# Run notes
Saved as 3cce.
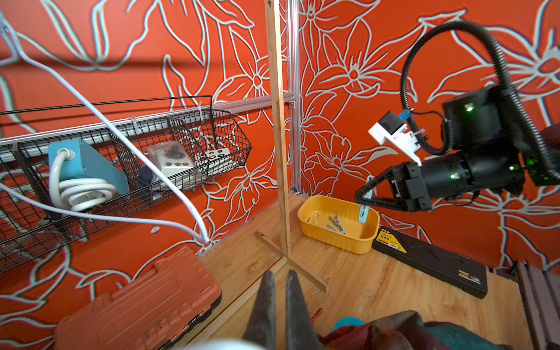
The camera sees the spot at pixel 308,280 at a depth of 512 millimeters.
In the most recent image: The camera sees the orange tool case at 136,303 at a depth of 421 millimeters.
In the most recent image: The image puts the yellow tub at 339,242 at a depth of 584 millimeters.
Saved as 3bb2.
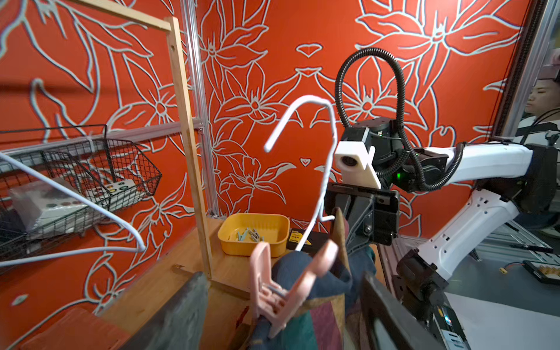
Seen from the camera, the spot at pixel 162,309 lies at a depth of 69 millimeters.
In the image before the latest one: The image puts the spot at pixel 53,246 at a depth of 374 millimeters.
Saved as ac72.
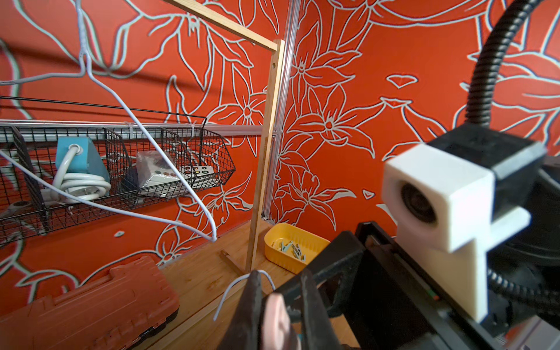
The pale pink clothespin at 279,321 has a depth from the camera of 64 millimeters.
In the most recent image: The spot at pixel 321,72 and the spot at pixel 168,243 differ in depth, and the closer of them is the spot at pixel 168,243.
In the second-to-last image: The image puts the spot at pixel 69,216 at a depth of 315 millimeters.
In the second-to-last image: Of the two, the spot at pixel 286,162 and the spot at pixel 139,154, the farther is the spot at pixel 286,162.
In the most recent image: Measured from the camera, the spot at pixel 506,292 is 122 millimeters away.
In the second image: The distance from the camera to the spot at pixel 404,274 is 458 millimeters.
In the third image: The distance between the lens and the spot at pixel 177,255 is 653 millimeters.
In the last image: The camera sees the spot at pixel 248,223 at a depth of 862 millimeters.
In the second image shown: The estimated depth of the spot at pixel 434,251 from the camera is 431 millimeters.
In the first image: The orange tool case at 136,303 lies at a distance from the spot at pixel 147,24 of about 550 millimeters.
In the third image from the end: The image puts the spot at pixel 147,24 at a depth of 404 millimeters.
